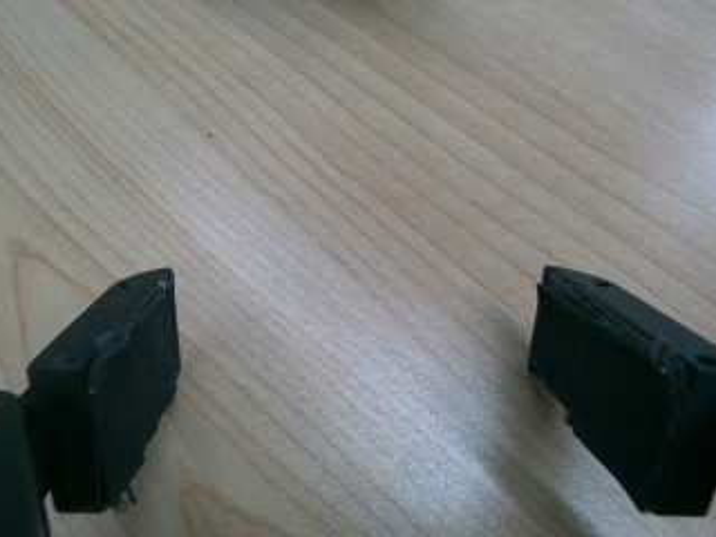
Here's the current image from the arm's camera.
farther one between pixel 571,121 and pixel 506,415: pixel 571,121
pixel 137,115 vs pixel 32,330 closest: pixel 32,330
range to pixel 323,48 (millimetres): 153
